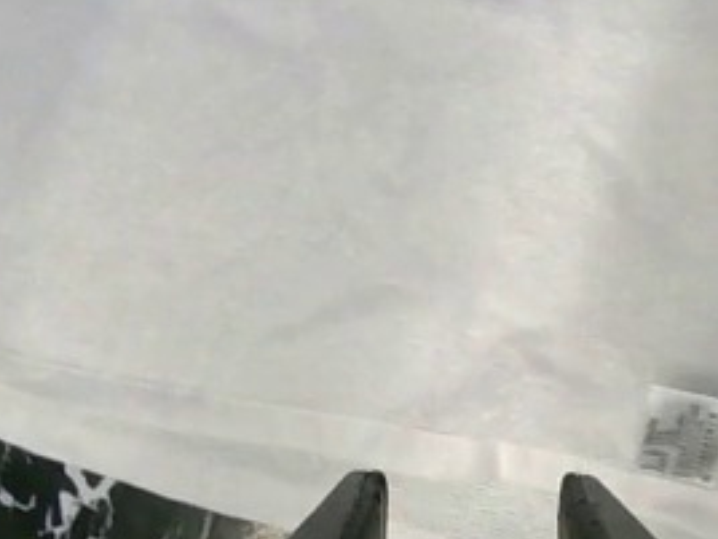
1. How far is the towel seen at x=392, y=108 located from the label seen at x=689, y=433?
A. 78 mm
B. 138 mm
B. 138 mm
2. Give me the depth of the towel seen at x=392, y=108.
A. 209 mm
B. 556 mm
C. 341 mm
C. 341 mm
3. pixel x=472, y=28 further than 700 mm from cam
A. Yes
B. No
B. No
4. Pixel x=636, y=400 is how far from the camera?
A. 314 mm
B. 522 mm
A. 314 mm
